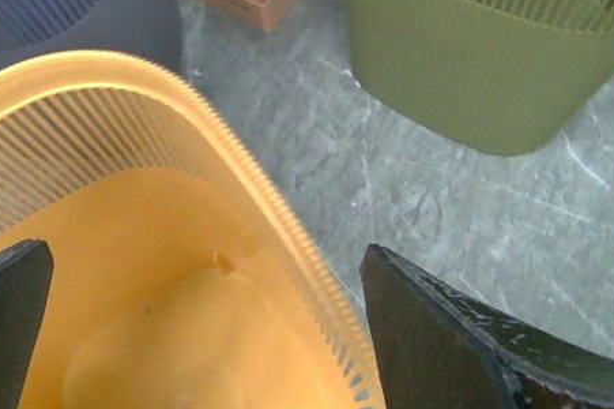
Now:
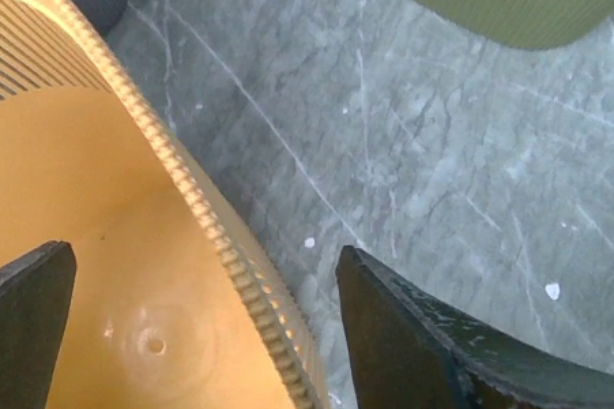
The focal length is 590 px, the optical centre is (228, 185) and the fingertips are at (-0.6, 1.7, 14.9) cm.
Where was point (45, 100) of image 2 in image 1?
[138, 177]
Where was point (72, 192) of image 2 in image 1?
[132, 264]
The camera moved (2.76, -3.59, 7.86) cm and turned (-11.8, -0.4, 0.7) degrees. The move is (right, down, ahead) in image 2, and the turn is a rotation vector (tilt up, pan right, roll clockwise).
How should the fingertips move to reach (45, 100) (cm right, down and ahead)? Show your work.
Same point in image 1: (138, 177)
Lens distortion: small
Corrected for the turn = (138, 177) rotated by (11.8, 0.4, -0.7) degrees = (139, 55)
Shift in x = 139 - 45 = 94 px
Pixels from centre = 139 - 228 = -89 px
Depth = (focal length * move right - pixels from centre * move ahead) / shift = (590 * 2.76 - (-89) * 7.86) / 94 = (1628.4 - (-699.54)) / 94 = 2327.94 / 94 = 24.8 cm
Right of the camera = (x - centre x) * depth / focal length = (45 - 228) * 24.8 / 590 = -7.7 cm
Down from the camera = (y - centre y) * depth / focal length = (100 - 185) * 24.8 / 590 = -3.6 cm
Offset = (right, down, depth) - fingertips = (-7.7, -3.6, 24.8) - (-0.6, 1.7, 14.9) = (-7.1, -5.3, 9.9) cm
Would closing now pinch that exact spot? no
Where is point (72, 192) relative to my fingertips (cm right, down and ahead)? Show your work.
Same point in image 1: (132, 264)
Lens distortion: small
Corrected for the turn = (132, 264) rotated by (11.8, 0.4, -0.7) degrees = (137, 143)
Shift in x = 137 - 72 = 65 px
Pixels from centre = 137 - 228 = -91 px
Depth = (focal length * move right - pixels from centre * move ahead) / shift = (590 * 2.76 - (-91) * 7.86) / 65 = (1628.4 - (-715.26)) / 65 = 2343.66 / 65 = 36.1 cm
Right of the camera = (x - centre x) * depth / focal length = (72 - 228) * 36.1 / 590 = -9.5 cm
Down from the camera = (y - centre y) * depth / focal length = (192 - 185) * 36.1 / 590 = 0.4 cm
Offset = (right, down, depth) - fingertips = (-9.5, 0.4, 36.1) - (-0.6, 1.7, 14.9) = (-8.9, -1.3, 21.2) cm
Would closing now pinch that exact spot? no
